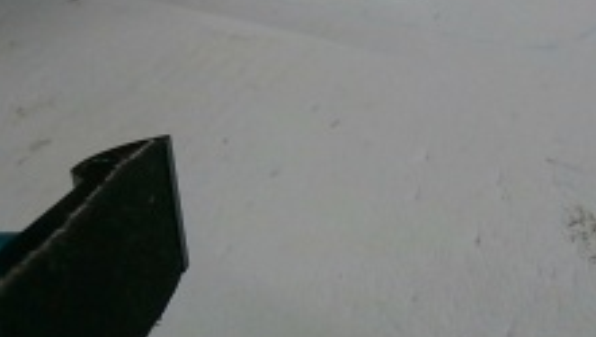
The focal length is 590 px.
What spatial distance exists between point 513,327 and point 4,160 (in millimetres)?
216

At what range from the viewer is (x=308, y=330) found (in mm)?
172

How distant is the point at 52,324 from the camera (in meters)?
0.067

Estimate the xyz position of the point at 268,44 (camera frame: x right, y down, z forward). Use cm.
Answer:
(-1.4, -6.1, 29.1)

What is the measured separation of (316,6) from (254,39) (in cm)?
3.9

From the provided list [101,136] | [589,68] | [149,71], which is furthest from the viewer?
[149,71]

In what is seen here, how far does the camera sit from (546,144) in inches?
7.89

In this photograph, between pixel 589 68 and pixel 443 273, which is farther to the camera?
pixel 589 68

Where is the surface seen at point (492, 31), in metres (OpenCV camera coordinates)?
(0.090, -0.064, 0.260)

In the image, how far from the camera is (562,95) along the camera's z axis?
0.217 metres

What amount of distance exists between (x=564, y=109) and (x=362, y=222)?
91 millimetres

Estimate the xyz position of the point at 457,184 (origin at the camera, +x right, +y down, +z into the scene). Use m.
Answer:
(0.055, 0.006, 0.197)

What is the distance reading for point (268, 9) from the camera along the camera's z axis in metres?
0.317

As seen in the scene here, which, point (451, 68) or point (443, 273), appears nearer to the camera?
point (443, 273)

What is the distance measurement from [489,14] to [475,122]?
0.080 meters

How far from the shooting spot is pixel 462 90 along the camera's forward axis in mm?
233

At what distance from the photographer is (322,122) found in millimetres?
238

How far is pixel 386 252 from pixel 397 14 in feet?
0.479

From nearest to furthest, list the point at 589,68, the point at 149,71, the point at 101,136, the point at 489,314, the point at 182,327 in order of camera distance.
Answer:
the point at 489,314 → the point at 182,327 → the point at 589,68 → the point at 101,136 → the point at 149,71

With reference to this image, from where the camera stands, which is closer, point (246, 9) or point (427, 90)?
point (427, 90)

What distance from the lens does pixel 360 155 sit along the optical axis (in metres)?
0.219

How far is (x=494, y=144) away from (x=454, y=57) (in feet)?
0.193

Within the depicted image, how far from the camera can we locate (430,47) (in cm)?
26.1
